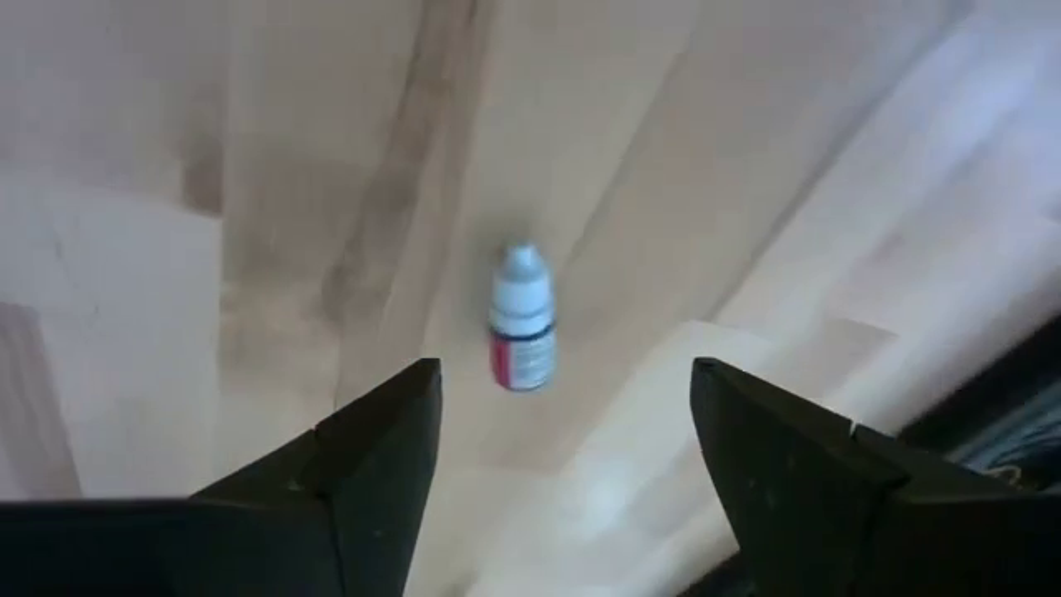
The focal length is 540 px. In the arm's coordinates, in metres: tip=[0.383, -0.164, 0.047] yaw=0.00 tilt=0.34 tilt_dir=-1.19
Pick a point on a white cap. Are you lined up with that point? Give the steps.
White cap: pixel (521, 309)
Where the gripper would land: (550, 273)
Offset right in the image ≈ -0.008 m
Offset up in the image ≈ -0.008 m
Image right, in the arm's axes = (cos(yaw), sin(yaw)) = (cos(0.00), sin(0.00)) = (1.000, 0.000)
Image up, in the arm's axes = (-sin(yaw), cos(yaw)) = (0.000, 1.000)
Move = offset right × image right + offset up × image up = -0.008 × (1.000, 0.000) + (-0.008) × (0.000, 1.000) = (-0.008, -0.008) m
Goal = tip + move = (0.383, -0.164) + (-0.008, -0.008) = (0.375, -0.172) m
Distance to move = √((-0.008)² + (-0.008)²) = 0.011 m
Lined up (within 0.02 m)? 0.011 < 0.02, so yes
